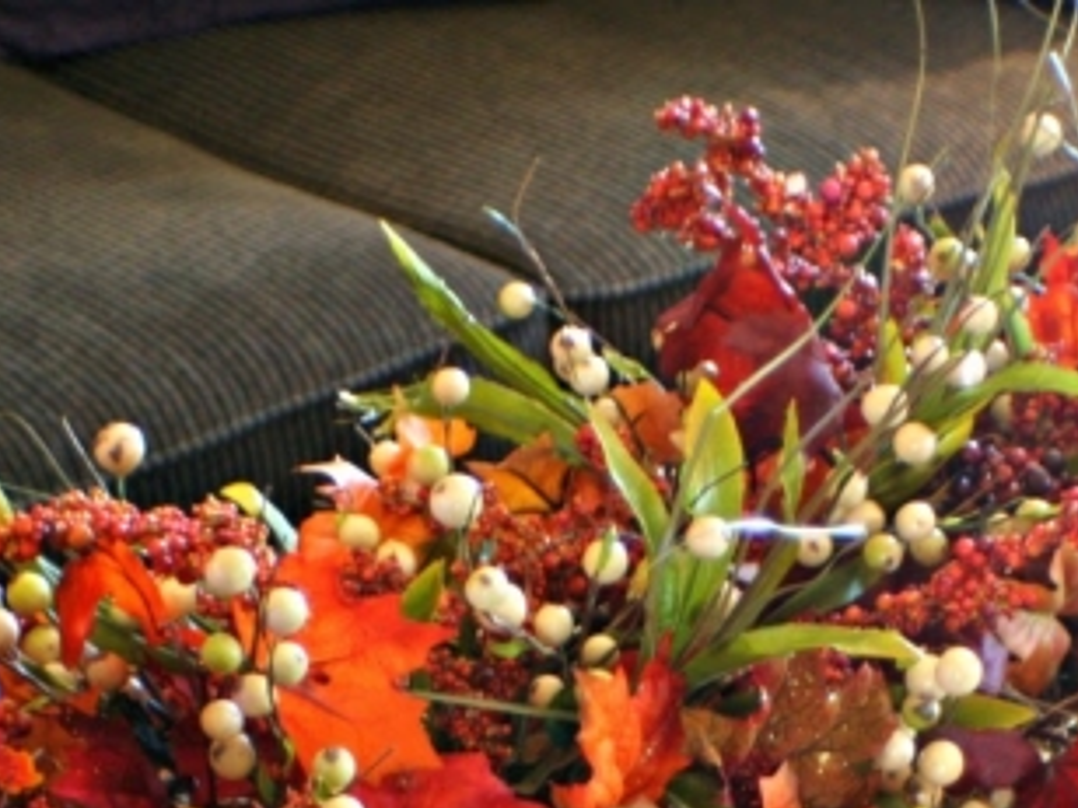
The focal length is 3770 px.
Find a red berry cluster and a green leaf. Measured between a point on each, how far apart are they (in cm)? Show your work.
Red berry cluster: at (131, 529), depth ≈ 118.3 cm
Green leaf: at (694, 501), depth ≈ 120.7 cm
Gap in the image plane ≈ 17.7 cm
Depth gap = 120.7 - 118.3 = 2.4 cm
Distance = √(gap in the image plane² + depth gap²) = √(17.7² + 2.4²) = 17.9 cm
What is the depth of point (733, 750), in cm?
121.9
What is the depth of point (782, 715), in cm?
122.8
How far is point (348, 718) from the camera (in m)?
1.168
